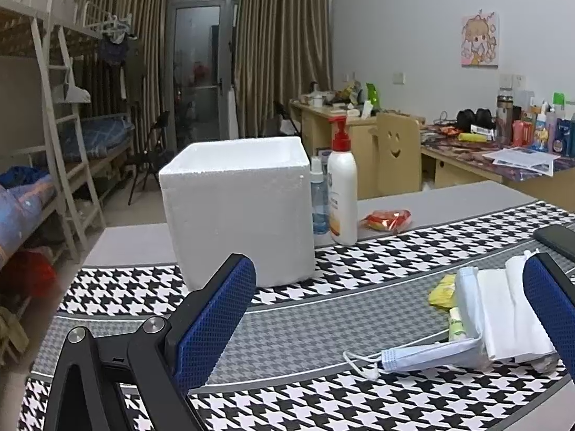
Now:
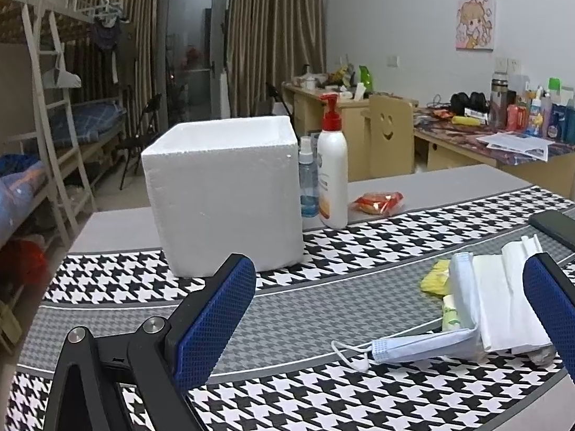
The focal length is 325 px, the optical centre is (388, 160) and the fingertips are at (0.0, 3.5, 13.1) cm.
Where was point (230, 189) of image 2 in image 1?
[245, 208]
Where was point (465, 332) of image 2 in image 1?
[469, 341]
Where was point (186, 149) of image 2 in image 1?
[202, 169]
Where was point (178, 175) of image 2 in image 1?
[193, 195]
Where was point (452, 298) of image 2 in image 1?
[458, 310]
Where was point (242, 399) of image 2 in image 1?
[257, 406]
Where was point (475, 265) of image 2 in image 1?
[480, 278]
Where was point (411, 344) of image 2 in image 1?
[419, 353]
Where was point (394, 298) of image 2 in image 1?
[402, 311]
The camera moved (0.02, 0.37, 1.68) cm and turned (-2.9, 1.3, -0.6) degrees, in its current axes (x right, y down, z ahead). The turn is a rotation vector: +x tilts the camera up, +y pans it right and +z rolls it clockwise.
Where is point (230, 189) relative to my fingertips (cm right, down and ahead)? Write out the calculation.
Same point in image 1: (245, 208)
Lens distortion: too large to triangulate
Depth ~ 30.7 cm
Right of the camera ~ -16.3 cm
Down from the camera ~ 3.0 cm
From the fingertips = (right, down, depth) - fingertips = (-16.3, 3.0, 30.7) - (0.0, 3.5, 13.1) = (-16.3, -0.5, 17.6) cm
Between the fingers? no
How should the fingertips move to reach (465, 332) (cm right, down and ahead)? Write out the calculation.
Same point in image 1: (469, 341)
Lens distortion: too large to triangulate
Depth ~ 21.5 cm
Right of the camera ~ 5.8 cm
Down from the camera ~ 12.9 cm
From the fingertips = (right, down, depth) - fingertips = (5.8, 12.9, 21.5) - (0.0, 3.5, 13.1) = (5.8, 9.4, 8.4) cm
Between the fingers? no
